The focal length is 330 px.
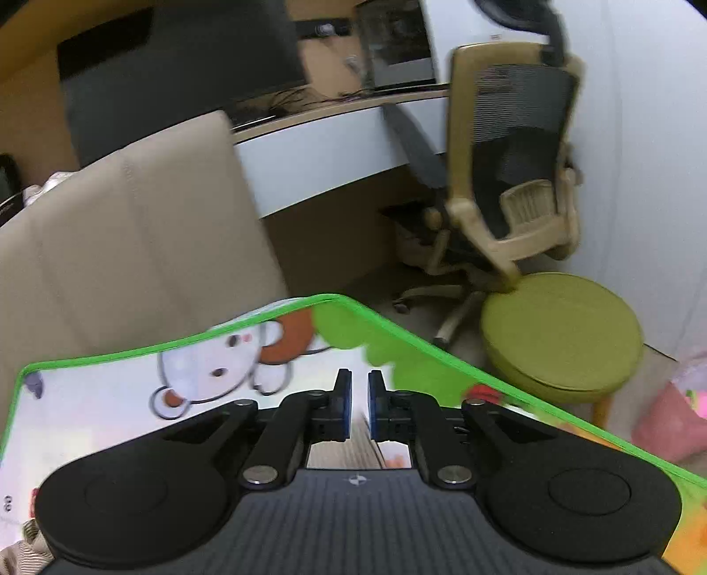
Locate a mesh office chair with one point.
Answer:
(517,168)

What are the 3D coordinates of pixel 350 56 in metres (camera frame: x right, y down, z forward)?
(-0.028, -0.872, 0.929)

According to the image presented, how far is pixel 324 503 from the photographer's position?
50mm

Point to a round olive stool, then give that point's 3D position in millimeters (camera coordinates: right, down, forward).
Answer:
(561, 332), at (413, 59, 576)

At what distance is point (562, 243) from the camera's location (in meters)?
0.67

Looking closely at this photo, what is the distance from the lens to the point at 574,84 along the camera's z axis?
1.507 feet

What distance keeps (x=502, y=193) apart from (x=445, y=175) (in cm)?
16.2

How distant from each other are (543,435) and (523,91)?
2.041ft

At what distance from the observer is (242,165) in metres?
0.43

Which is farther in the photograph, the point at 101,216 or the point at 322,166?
the point at 322,166

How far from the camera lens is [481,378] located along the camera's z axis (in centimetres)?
29.8

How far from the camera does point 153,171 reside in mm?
344

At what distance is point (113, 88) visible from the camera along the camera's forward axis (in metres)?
0.52

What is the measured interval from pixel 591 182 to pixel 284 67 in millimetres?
910

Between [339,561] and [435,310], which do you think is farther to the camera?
[435,310]

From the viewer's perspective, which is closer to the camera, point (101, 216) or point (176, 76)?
point (101, 216)

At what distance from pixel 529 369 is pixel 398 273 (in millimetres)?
778

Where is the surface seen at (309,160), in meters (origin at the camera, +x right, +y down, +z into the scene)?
(-0.086, -0.253, 0.544)

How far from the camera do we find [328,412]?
9.3 cm
